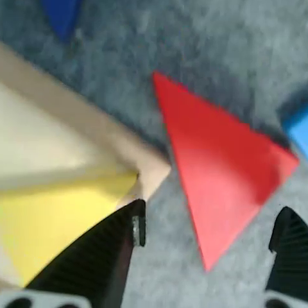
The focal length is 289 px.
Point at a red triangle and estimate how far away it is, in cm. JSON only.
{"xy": [222, 170], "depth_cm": 12.0}
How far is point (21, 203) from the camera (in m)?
0.126
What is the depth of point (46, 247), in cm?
13.6
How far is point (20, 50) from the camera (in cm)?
11.3
